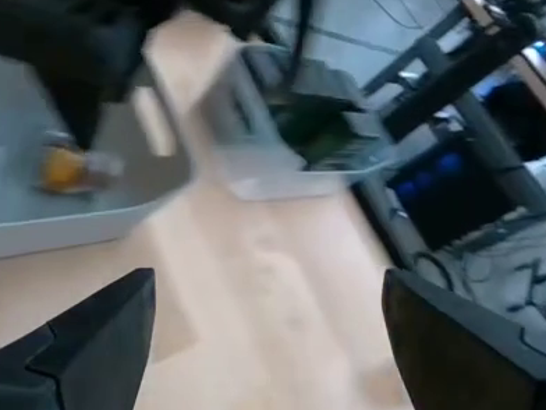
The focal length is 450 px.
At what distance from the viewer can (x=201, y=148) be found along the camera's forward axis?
438mm

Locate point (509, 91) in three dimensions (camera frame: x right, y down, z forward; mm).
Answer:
(1294, -626, 2617)

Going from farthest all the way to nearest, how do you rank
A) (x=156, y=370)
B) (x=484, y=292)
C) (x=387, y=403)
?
(x=484, y=292)
(x=387, y=403)
(x=156, y=370)

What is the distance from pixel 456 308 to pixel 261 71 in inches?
14.00

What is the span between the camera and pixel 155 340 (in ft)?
0.99

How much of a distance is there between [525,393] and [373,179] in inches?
21.39

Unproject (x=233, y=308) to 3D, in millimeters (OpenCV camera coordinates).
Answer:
(-33, 84, 364)

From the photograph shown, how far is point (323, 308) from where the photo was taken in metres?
0.44

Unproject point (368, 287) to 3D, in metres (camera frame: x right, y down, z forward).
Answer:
(0.102, 0.090, 0.502)

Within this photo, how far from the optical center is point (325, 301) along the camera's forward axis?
44.3cm

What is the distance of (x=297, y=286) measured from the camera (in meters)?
0.43

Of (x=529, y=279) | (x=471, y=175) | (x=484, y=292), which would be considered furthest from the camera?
(x=529, y=279)

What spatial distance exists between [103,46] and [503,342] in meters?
0.15

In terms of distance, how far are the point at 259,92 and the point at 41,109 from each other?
184mm

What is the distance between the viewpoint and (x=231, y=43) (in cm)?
58.1

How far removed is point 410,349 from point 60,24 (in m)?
0.15

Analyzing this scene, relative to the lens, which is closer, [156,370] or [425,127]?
[156,370]

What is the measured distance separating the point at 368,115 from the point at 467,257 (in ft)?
8.27

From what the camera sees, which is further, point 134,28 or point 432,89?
point 432,89

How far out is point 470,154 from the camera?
2.38 m

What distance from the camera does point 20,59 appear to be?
160mm

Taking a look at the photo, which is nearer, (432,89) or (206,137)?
(206,137)

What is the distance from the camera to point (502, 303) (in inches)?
109.01
